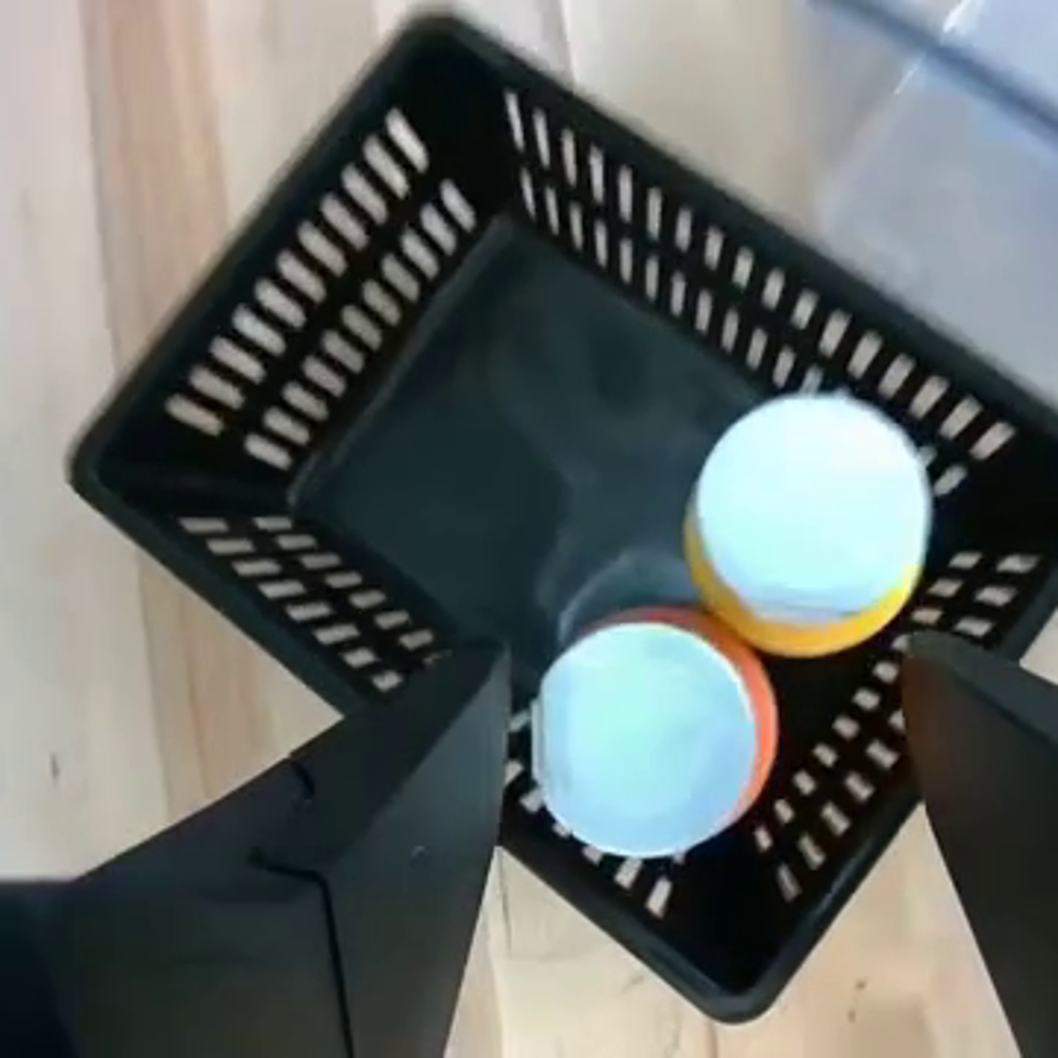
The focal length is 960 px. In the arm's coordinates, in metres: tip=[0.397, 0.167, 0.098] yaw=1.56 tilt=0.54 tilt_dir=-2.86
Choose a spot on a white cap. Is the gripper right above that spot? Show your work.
White cap: at (809, 486)
Spot straight below the gripper: (735, 687)
Offset right in the image: about 0.009 m
Offset up in the image: about 0.023 m
Image right, in the arm's axes = (cos(yaw), sin(yaw)) = (cos(1.56), sin(1.56)) = (0.011, 1.000)
Image up, in the arm's axes = (-sin(yaw), cos(yaw)) = (-1.000, 0.011)
Move = offset right * image right + offset up * image up = 0.009 * (0.011, 1.000) + 0.023 * (-1.000, 0.011) = (-0.023, 0.009) m
Target = tip + move = (0.397, 0.167) + (-0.023, 0.009) = (0.374, 0.176) m
Distance to move = sqrt((-0.023)^2 + 0.009^2) = 0.025 m
Lined up (within 0.02 m)? 0.025 >= 0.02, so no
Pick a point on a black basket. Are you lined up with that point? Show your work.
Black basket: at (430, 398)
Spot straight below the gripper: (735, 687)
Offset right in the image: about -0.077 m
Offset up in the image: about 0.064 m
Image right, in the arm's axes = (cos(yaw), sin(yaw)) = (cos(1.56), sin(1.56)) = (0.011, 1.000)
Image up, in the arm's axes = (-sin(yaw), cos(yaw)) = (-1.000, 0.011)
Move = offset right * image right + offset up * image up = -0.077 * (0.011, 1.000) + 0.064 * (-1.000, 0.011) = (-0.065, -0.076) m
Target = tip + move = (0.397, 0.167) + (-0.065, -0.076) = (0.332, 0.091) m
Distance to move = sqrt((-0.065)^2 + (-0.076)^2) = 0.100 m
Lined up (within 0.02 m)? 0.100 >= 0.02, so no
